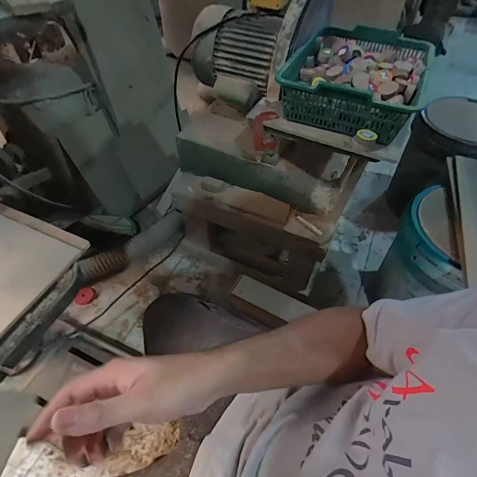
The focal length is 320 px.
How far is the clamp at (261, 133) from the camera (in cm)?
60.9
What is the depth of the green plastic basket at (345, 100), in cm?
59.1
